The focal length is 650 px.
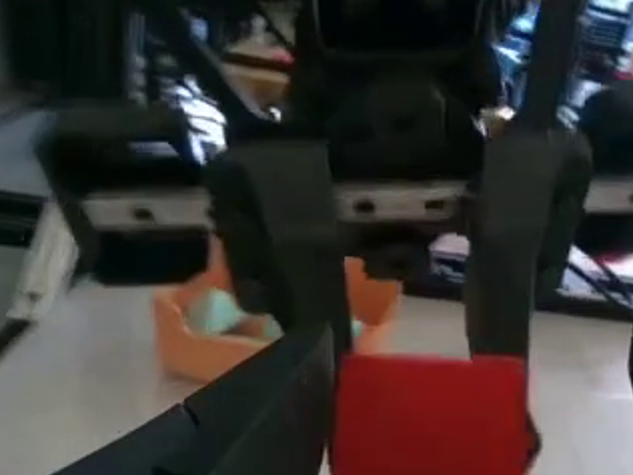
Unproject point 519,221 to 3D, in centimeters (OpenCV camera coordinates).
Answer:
(4.7, -0.4, 14.3)

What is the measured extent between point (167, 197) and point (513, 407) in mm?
125

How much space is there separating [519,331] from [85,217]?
0.126 metres

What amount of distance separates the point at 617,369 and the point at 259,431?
19.10 inches

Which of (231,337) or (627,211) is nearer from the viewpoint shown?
(627,211)

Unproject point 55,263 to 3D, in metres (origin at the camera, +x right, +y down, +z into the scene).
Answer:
(-0.185, 0.019, 0.512)

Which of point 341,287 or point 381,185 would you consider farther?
point 381,185

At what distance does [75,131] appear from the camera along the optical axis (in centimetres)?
18.3

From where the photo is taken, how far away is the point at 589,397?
1.451ft

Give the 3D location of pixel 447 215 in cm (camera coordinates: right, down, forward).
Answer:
(3.9, -0.6, 18.7)

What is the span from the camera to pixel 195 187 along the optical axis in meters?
0.189

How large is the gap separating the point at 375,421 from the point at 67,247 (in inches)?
18.29

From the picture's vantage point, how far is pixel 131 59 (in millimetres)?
531

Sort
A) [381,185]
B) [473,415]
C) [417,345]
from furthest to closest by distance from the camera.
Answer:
[417,345]
[381,185]
[473,415]

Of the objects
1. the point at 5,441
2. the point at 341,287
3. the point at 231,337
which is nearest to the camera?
the point at 341,287

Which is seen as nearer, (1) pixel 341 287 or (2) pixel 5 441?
(1) pixel 341 287

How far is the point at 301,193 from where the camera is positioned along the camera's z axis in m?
0.152

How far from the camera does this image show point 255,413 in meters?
0.074

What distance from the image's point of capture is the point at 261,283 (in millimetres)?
178

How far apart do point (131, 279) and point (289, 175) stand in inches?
2.71

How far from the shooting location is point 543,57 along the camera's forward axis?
0.147 metres

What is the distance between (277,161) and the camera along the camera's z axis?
0.155 meters

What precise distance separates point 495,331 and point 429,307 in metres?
0.430
